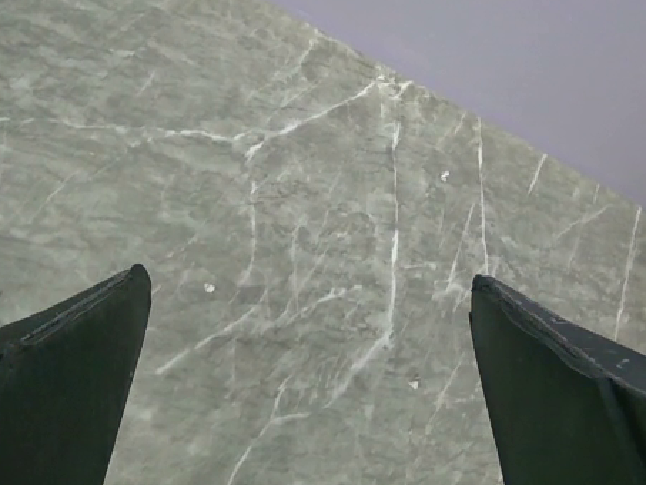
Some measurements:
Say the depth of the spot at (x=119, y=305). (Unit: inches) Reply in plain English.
The z-distance from the camera to the spot at (x=119, y=305) is 5.1 in.
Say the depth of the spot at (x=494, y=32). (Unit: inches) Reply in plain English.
The z-distance from the camera to the spot at (x=494, y=32) is 19.0 in.
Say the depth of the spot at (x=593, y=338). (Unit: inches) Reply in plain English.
The z-distance from the camera to the spot at (x=593, y=338) is 3.9 in.
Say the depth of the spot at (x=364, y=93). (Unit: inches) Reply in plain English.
The z-distance from the camera to the spot at (x=364, y=93) is 20.3 in.
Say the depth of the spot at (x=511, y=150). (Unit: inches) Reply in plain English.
The z-distance from the camera to the spot at (x=511, y=150) is 22.9 in.
